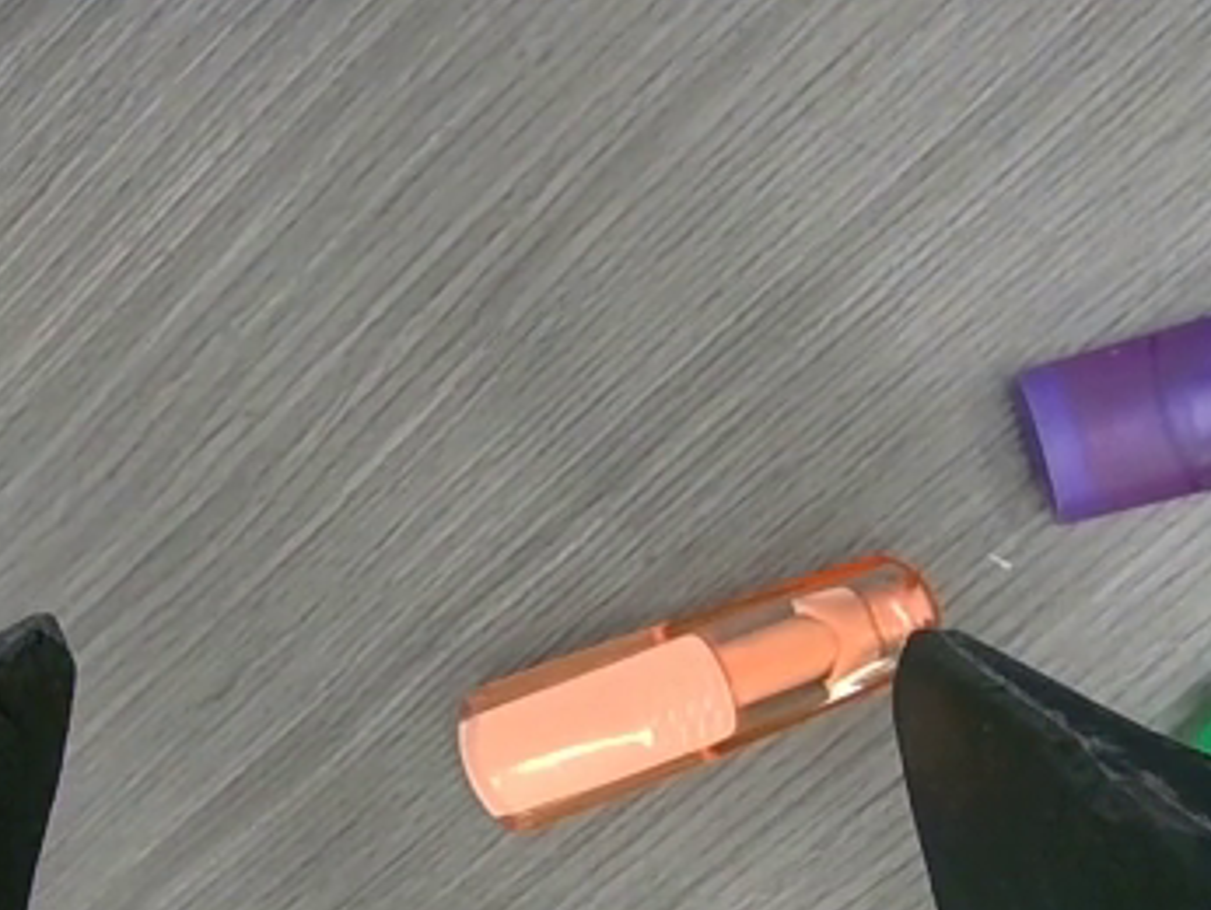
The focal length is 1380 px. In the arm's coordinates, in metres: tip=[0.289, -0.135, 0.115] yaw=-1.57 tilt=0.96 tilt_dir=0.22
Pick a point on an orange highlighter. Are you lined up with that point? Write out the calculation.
Orange highlighter: at (694, 691)
Spot straight below the gripper: (658, 618)
Gap right in the image ≈ 0.007 m
Gap up in the image ≈ -0.012 m
Image right, in the arm's axes = (cos(yaw), sin(yaw)) = (cos(-1.57), sin(-1.57)) = (0.001, -1.000)
Image up, in the arm's axes = (-sin(yaw), cos(yaw)) = (1.000, 0.001)
Move = gap right × image right + gap up × image up = 0.007 × (0.001, -1.000) + (-0.012) × (1.000, 0.001) = (-0.012, -0.007) m
Goal = tip + move = (0.289, -0.135) + (-0.012, -0.007) = (0.277, -0.142) m
Distance to move = √((-0.012)² + (-0.007)²) = 0.014 m
Lined up (within 0.02 m)? 0.014 < 0.02, so yes
